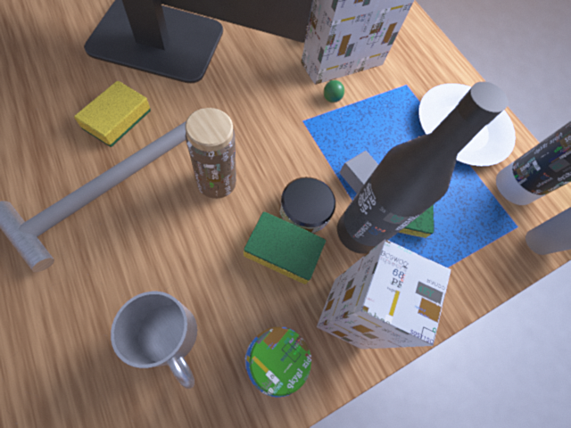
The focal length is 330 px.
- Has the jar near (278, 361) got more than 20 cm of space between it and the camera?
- yes
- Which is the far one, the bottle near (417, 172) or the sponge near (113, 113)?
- the sponge
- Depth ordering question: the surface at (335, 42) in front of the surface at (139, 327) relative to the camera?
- no
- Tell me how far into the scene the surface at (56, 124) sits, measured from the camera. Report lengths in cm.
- approx. 53.6 cm
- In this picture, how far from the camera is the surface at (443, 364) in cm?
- approx. 111.8 cm
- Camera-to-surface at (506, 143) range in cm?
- approx. 61.9 cm
